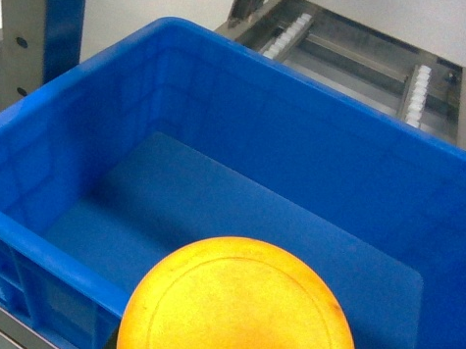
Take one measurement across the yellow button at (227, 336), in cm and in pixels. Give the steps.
Real size ≈ 4.1 cm
Edges: (117, 336), (352, 336)
Apparent size = 352 - 117 = 235 px
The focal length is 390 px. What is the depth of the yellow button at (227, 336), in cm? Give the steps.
Distance from the camera = focal length * real size / apparent size = 390 * 4.1 / 235 = 6.8 cm
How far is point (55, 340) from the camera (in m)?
0.330
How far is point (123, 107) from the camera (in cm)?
41.4
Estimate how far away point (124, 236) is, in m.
0.419
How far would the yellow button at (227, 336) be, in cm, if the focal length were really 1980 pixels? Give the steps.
Distance from the camera = focal length * real size / apparent size = 1980 * 4.1 / 235 = 34.5 cm
